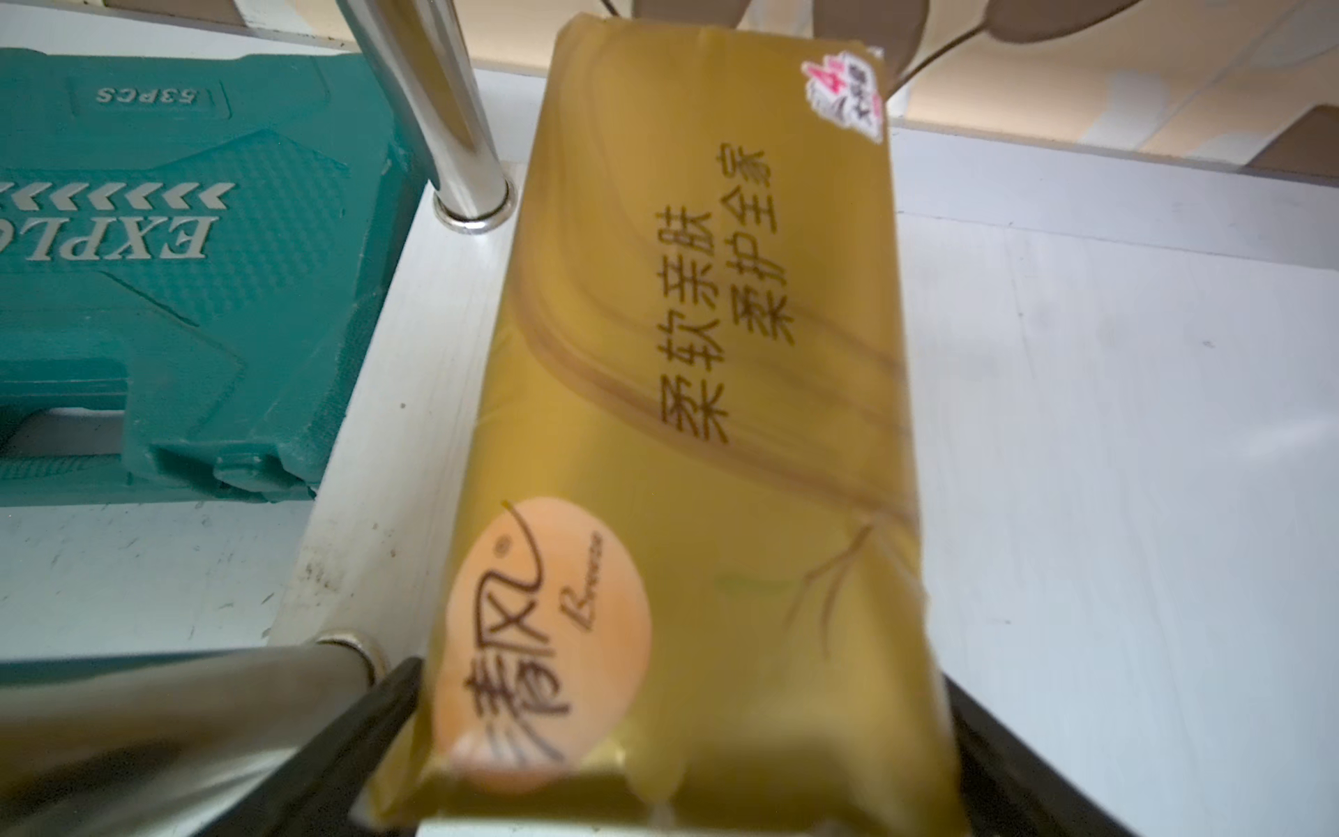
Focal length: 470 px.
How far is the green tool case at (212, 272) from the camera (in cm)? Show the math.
Actual size ≈ 18.1 cm
Endpoints: (212, 61), (212, 497)
Apparent size = 497 − 61 = 436 px
Distance = focal length × actual size ÷ apparent size = 470 × 18.1 ÷ 436 = 19.5 cm
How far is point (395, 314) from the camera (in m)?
0.162
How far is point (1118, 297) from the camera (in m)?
0.182
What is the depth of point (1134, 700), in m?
0.131
